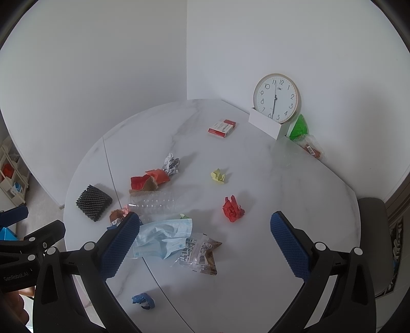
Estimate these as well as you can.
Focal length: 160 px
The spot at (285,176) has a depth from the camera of five hundred thirty-seven millimetres.
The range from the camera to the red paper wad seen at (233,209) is three hundred ninety-one millimetres.
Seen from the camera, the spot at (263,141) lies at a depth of six hundred ninety-one millimetres.
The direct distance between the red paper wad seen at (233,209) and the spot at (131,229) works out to three hundred twenty-eight millimetres.
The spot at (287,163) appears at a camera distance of five hundred eighty-eight millimetres.
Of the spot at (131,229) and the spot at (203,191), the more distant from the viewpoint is the spot at (203,191).
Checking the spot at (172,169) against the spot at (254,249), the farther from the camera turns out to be the spot at (172,169).
